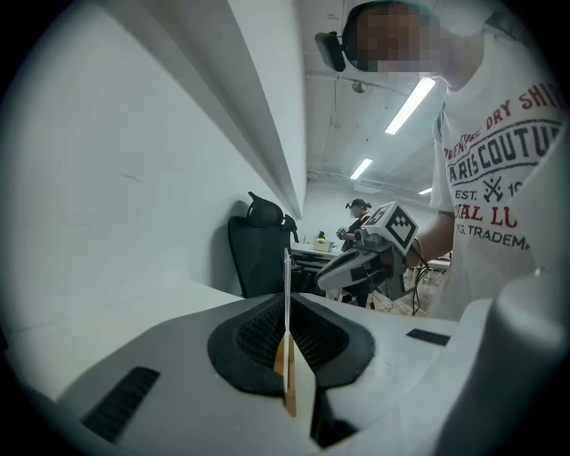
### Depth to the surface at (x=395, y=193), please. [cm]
~400 centimeters.

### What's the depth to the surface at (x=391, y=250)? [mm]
~178 millimeters.

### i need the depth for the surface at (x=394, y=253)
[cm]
~18 centimeters.

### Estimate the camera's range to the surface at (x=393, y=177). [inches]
~143 inches.

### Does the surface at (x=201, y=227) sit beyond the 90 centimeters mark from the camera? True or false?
False.

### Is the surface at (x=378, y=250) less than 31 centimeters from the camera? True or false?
True.

